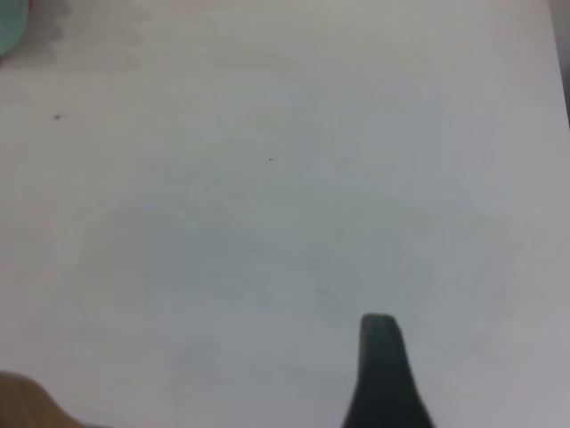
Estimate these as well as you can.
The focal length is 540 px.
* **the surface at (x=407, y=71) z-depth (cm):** 60.4
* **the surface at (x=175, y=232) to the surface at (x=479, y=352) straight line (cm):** 27.6
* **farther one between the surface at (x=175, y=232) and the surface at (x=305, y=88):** surface at (x=305, y=88)
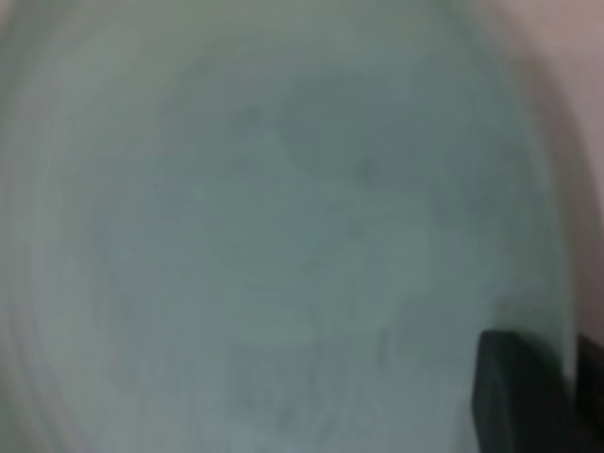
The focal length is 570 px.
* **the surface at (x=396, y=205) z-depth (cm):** 13.2
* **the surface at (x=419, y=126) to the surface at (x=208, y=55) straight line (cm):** 6.2
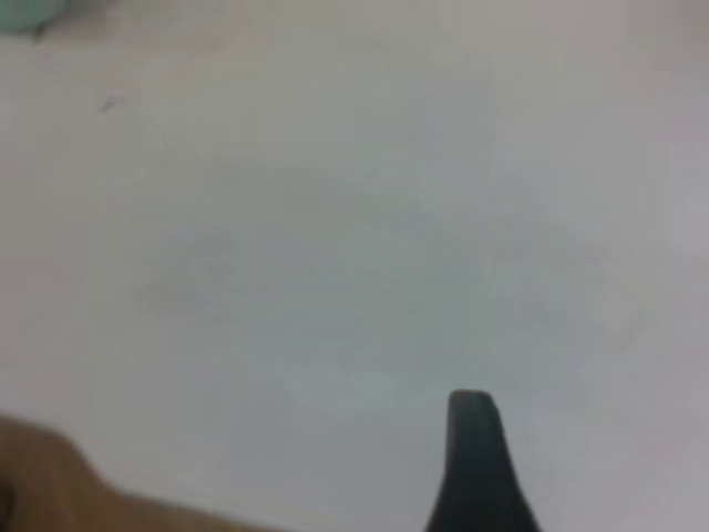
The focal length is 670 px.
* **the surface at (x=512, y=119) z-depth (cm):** 55.7
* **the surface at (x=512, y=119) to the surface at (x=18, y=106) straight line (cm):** 39.4
